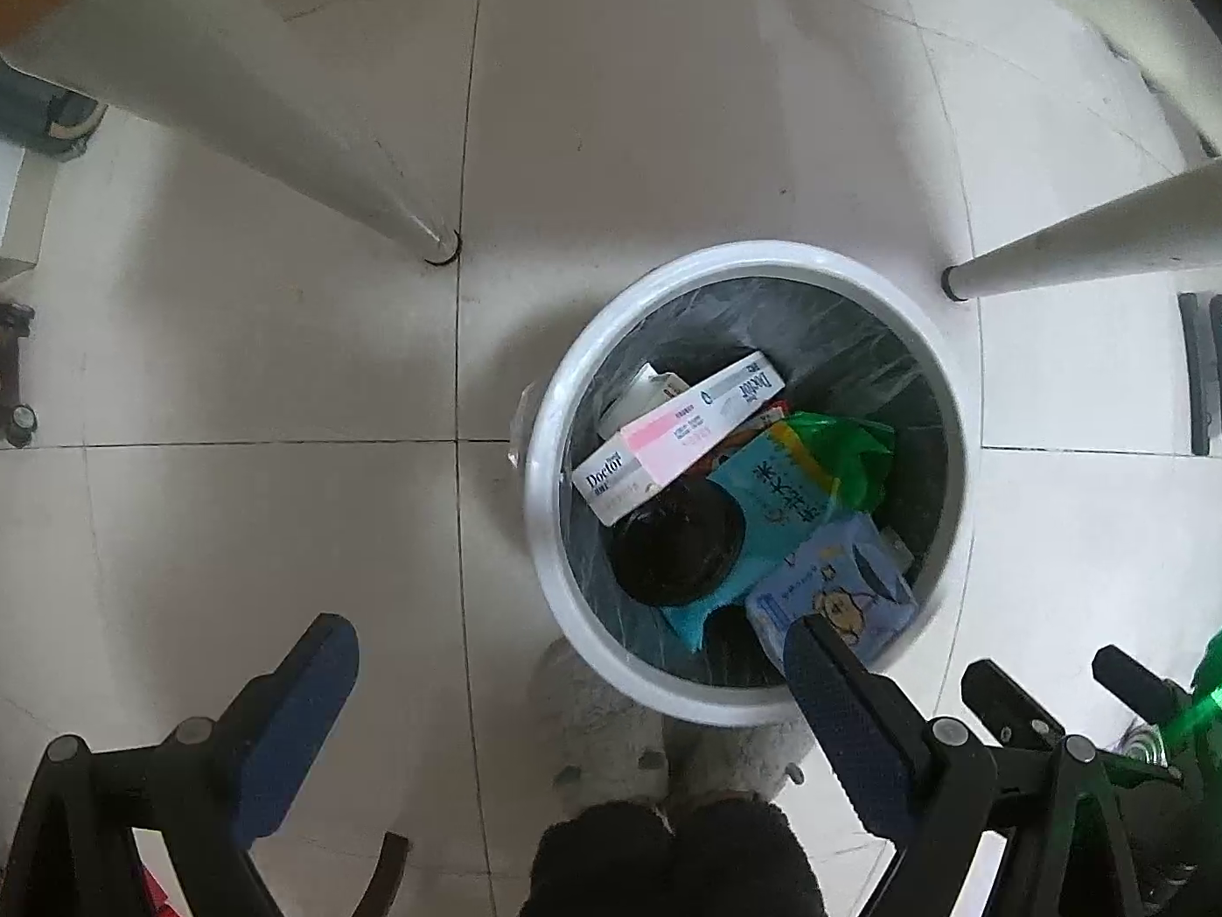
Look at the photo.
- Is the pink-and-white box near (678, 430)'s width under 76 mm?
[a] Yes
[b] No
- a
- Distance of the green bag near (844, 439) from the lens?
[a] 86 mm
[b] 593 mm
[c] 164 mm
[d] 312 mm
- d
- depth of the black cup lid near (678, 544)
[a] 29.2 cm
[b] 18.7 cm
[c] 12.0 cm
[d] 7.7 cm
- a
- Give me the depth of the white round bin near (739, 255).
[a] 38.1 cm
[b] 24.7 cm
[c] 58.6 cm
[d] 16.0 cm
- b
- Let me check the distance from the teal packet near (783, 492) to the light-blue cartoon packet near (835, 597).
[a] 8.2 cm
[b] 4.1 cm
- a
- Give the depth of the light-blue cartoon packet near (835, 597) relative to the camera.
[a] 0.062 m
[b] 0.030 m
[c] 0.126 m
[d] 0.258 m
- d
